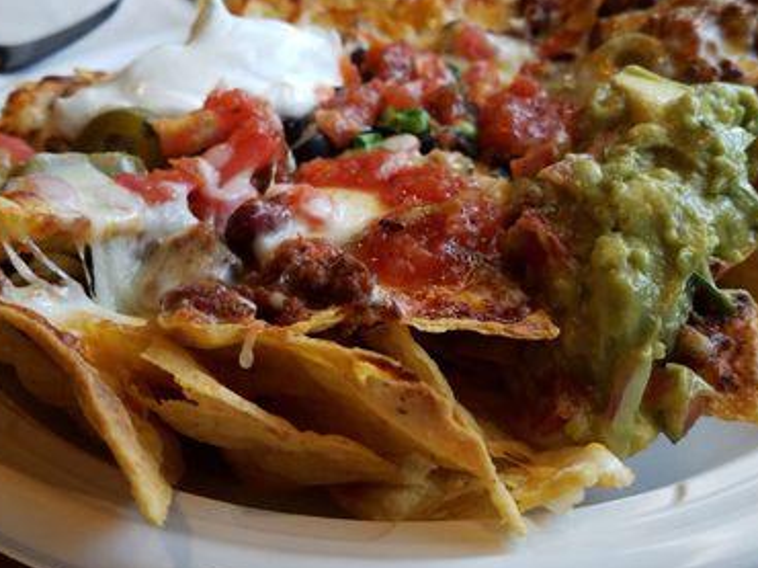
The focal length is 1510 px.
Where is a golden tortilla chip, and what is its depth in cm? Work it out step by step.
Location: (347, 396)
Opposite edges: (181, 335), (482, 448)
Apparent size = √((482 - 181)² + (448 - 335)²) = 322 px
Actual size ≈ 6.2 cm
Distance from the camera = focal length · actual size / apparent size = 1510 · 6.2 / 322 = 29.1 cm
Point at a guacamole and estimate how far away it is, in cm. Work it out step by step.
Location: (646, 232)
Opposite edges: (593, 437), (683, 85)
Apparent size = √((683 - 593)² + (437 - 85)²) = 363 px
Actual size ≈ 7.7 cm
Distance from the camera = focal length · actual size / apparent size = 1510 · 7.7 / 363 = 32.0 cm
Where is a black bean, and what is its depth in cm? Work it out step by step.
Location: (253, 224)
Opposite edges: (228, 245), (283, 206)
Apparent size = √((283 - 228)² + (245 - 206)²) = 67 px
Actual size ≈ 1.5 cm
Distance from the camera = focal length · actual size / apparent size = 1510 · 1.5 / 67 = 33.8 cm
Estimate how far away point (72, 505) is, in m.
0.278
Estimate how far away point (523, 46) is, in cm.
44.6
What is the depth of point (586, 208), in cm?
32.3
